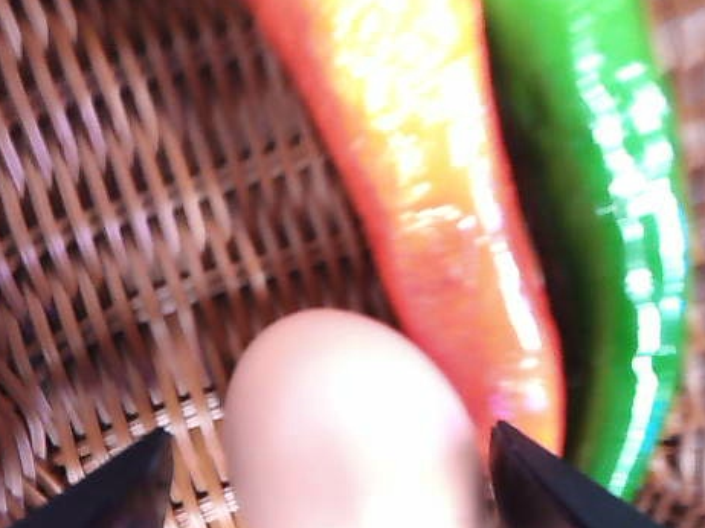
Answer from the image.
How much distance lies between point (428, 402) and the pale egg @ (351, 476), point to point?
18 mm
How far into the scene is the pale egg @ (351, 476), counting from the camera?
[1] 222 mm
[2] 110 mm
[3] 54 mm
2
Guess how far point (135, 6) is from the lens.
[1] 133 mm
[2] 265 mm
1
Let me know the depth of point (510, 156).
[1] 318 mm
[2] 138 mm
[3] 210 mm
2
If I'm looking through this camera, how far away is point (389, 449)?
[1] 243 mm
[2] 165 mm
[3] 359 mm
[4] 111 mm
4
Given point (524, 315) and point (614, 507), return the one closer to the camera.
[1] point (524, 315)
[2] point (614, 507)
2
